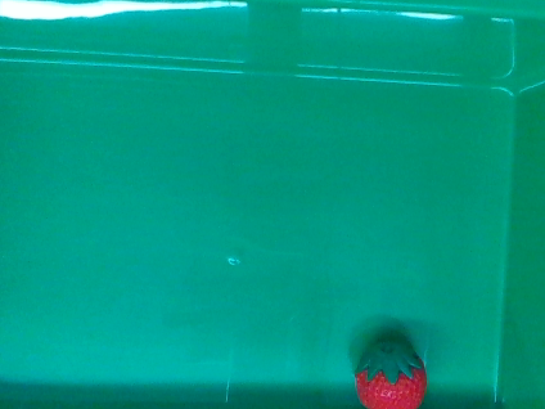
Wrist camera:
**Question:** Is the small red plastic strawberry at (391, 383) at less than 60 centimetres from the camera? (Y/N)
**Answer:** Y

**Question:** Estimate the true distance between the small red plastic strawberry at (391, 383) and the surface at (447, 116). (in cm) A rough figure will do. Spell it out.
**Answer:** ten centimetres

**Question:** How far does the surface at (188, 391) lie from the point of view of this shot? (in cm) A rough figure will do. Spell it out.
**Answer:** twenty-nine centimetres

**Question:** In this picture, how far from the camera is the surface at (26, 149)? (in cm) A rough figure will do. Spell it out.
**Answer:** twenty-eight centimetres

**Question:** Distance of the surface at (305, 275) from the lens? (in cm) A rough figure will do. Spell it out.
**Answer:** twenty-nine centimetres

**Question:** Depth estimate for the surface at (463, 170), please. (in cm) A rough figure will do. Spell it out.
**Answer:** twenty-eight centimetres

